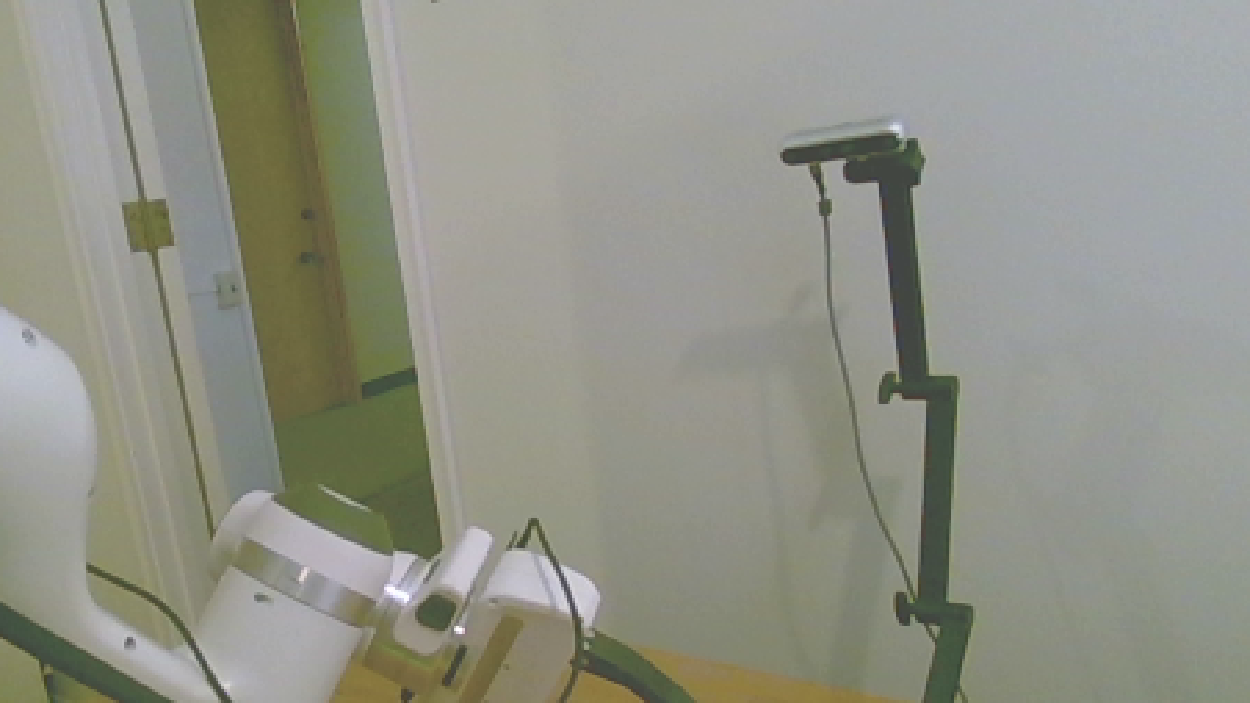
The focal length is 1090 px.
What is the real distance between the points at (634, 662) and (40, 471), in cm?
40.6
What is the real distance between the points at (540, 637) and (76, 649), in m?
0.293
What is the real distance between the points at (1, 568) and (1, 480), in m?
0.050
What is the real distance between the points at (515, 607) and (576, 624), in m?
0.041
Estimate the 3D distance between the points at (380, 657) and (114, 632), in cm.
21.0
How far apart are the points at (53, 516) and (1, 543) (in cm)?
2.6
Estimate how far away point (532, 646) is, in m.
0.728
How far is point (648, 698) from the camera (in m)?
0.733
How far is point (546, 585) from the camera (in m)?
0.706
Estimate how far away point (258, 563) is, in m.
0.654
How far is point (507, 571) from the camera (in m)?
0.711
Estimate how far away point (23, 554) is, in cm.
52.4
